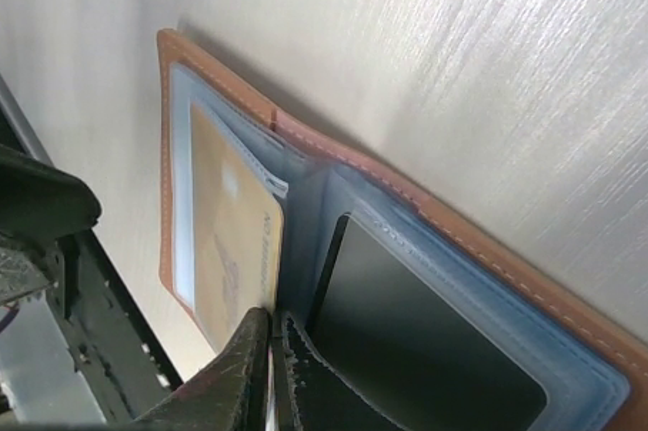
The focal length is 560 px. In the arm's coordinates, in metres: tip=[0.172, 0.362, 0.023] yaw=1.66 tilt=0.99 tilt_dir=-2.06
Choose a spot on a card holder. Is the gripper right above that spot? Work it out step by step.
Card holder: at (598, 367)
Going straight down, the gripper lands at: (308, 304)
Gap right in the picture ~ 0.076 m
Gap up in the picture ~ 0.024 m (measured parallel to the ground, though from here the point appears below the landing spot)
Picture right, in the arm's axes = (cos(yaw), sin(yaw)) = (cos(1.66), sin(1.66)) = (-0.089, 0.996)
Picture up, in the arm's axes = (-sin(yaw), cos(yaw)) = (-0.996, -0.089)
Move = gap right * picture right + gap up * picture up = 0.076 * (-0.089, 0.996) + 0.024 * (-0.996, -0.089) = (-0.031, 0.074) m
Target = tip + move = (0.172, 0.362) + (-0.031, 0.074) = (0.141, 0.436) m
Distance to move = sqrt((-0.031)**2 + 0.074**2) = 0.080 m
Lined up (within 0.02 m)? 0.080 >= 0.02, so no
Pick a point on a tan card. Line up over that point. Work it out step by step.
Tan card: at (237, 220)
Going straight down, the gripper lands at: (308, 304)
Gap right in the picture ~ -0.014 m
Gap up in the picture ~ 0.024 m
Picture right, in the arm's axes = (cos(yaw), sin(yaw)) = (cos(1.66), sin(1.66)) = (-0.089, 0.996)
Picture up, in the arm's axes = (-sin(yaw), cos(yaw)) = (-0.996, -0.089)
Move = gap right * picture right + gap up * picture up = -0.014 * (-0.089, 0.996) + 0.024 * (-0.996, -0.089) = (-0.023, -0.016) m
Target = tip + move = (0.172, 0.362) + (-0.023, -0.016) = (0.149, 0.346) m
Distance to move = sqrt((-0.023)**2 + (-0.016)**2) = 0.028 m
Already lined up (within 0.02 m)? 0.028 >= 0.02, so no
